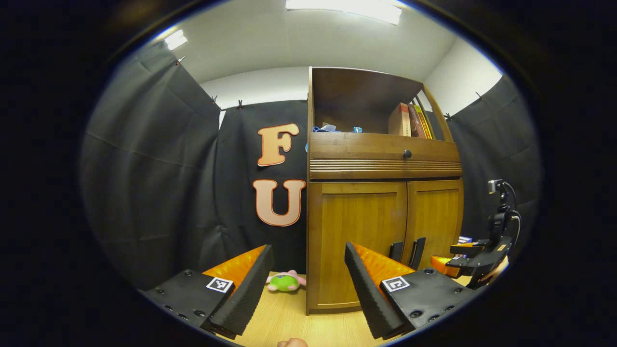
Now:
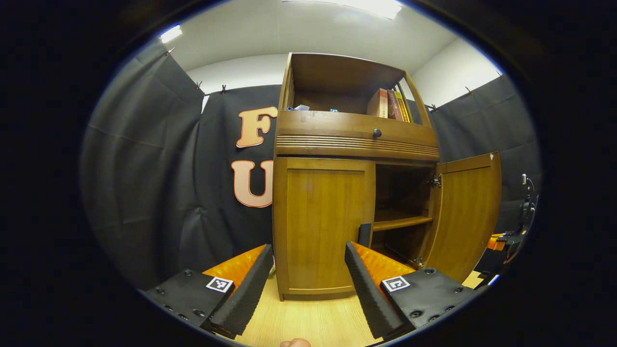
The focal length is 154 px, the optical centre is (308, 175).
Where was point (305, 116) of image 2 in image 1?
[336, 138]
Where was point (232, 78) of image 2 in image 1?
[247, 93]
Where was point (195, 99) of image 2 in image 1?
[211, 114]
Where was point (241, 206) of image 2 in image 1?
[263, 225]
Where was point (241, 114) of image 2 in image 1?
[260, 132]
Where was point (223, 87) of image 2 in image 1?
[240, 103]
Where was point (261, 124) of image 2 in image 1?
[282, 142]
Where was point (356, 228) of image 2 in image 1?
[388, 246]
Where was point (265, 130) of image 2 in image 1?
[286, 148]
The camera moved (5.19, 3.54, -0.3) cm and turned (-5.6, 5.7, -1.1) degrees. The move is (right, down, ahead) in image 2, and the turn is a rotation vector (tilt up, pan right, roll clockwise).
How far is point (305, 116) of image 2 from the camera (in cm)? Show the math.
Match in image 1: (336, 138)
Lens distortion: too large to triangulate
Depth by eye ≈ 43.1 cm
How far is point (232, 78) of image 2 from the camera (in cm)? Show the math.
Match in image 1: (247, 93)
Lens distortion: too large to triangulate
Depth by eye ≈ 110.7 cm
